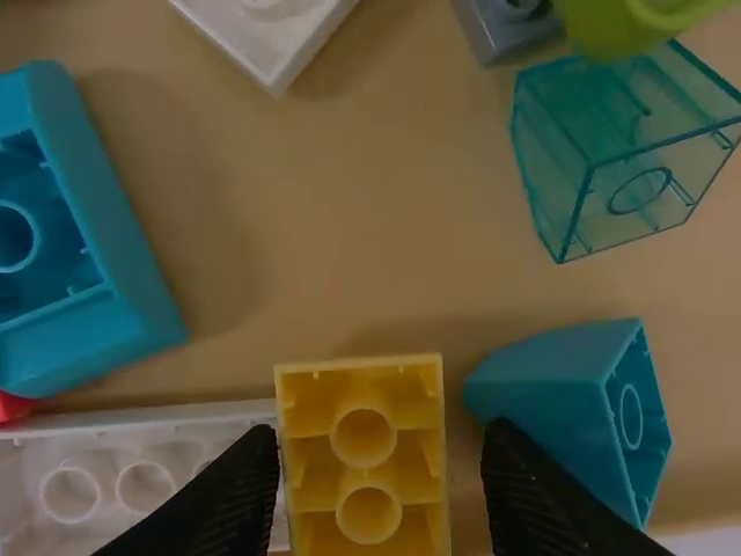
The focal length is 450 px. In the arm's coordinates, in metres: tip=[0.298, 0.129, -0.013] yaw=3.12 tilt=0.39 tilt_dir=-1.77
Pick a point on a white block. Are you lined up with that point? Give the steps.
White block: pixel (149, 474)
Spot straight below the gripper: (382, 446)
Gap right in the picture ≈ -0.053 m
Gap up in the picture ≈ -0.009 m
Picture right, in the arm's axes = (cos(yaw), sin(yaw)) = (cos(3.12), sin(3.12)) = (-1.000, 0.022)
Picture up, in the arm's axes = (-sin(yaw), cos(yaw)) = (-0.022, -1.000)
Move = gap right × picture right + gap up × picture up = -0.053 × (-1.000, 0.022) + (-0.009) × (-0.022, -1.000) = (0.053, 0.008) m
New position = tip + move = (0.298, 0.129) + (0.053, 0.008) = (0.351, 0.137) m
Length of the move = √(0.053² + 0.008²) = 0.054 m
Lined up (within 0.02 m)? 0.054 ≥ 0.02, so no
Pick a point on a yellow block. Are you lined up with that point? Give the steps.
Yellow block: pixel (364, 456)
Spot straight below the gripper: (382, 446)
Gap right in the picture ≈ -0.004 m
Gap up in the picture ≈ 0.005 m (as if seen from straight overhead; perspective puts the point's pixel below the landing spot)
Picture right, in the arm's axes = (cos(yaw), sin(yaw)) = (cos(3.12), sin(3.12)) = (-1.000, 0.022)
Picture up, in the arm's axes = (-sin(yaw), cos(yaw)) = (-0.022, -1.000)
Move = gap right × picture right + gap up × picture up = -0.004 × (-1.000, 0.022) + 0.005 × (-0.022, -1.000) = (0.004, -0.005) m
New position = tip + move = (0.298, 0.129) + (0.004, -0.005) = (0.302, 0.124) m
Length of the move = √(0.004² + (-0.005)²) = 0.006 m
Lined up (within 0.02 m)? 0.006 < 0.02, so yes
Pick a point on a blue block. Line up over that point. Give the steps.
Blue block: pixel (98, 255)
Spot straight below the gripper: (382, 446)
Gap right in the picture ≈ -0.053 m
Gap up in the picture ≈ 0.041 m
Picture right, in the arm's axes = (cos(yaw), sin(yaw)) = (cos(3.12), sin(3.12)) = (-1.000, 0.022)
Picture up, in the arm's axes = (-sin(yaw), cos(yaw)) = (-0.022, -1.000)
Move = gap right × picture right + gap up × picture up = -0.053 × (-1.000, 0.022) + 0.041 × (-0.022, -1.000) = (0.052, -0.042) m
New position = tip + move = (0.298, 0.129) + (0.052, -0.042) = (0.350, 0.087) m
Length of the move = √(0.052² + (-0.042)²) = 0.067 m
Lined up before moving (within 0.02 m)? 0.067 ≥ 0.02, so no
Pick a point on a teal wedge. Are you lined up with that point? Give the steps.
Teal wedge: pixel (557, 381)
Spot straight below the gripper: (382, 446)
Gap right in the picture ≈ 0.030 m
Gap up in the picture ≈ 0.018 m
Picture right, in the arm's axes = (cos(yaw), sin(yaw)) = (cos(3.12), sin(3.12)) = (-1.000, 0.022)
Picture up, in the arm's axes = (-sin(yaw), cos(yaw)) = (-0.022, -1.000)
Move = gap right × picture right + gap up × picture up = 0.030 × (-1.000, 0.022) + 0.018 × (-0.022, -1.000) = (-0.030, -0.017) m
New position = tip + move = (0.298, 0.129) + (-0.030, -0.017) = (0.268, 0.112) m
Length of the move = √((-0.030)² + (-0.017)²) = 0.034 m
Lined up (within 0.02 m)? 0.034 ≥ 0.02, so no
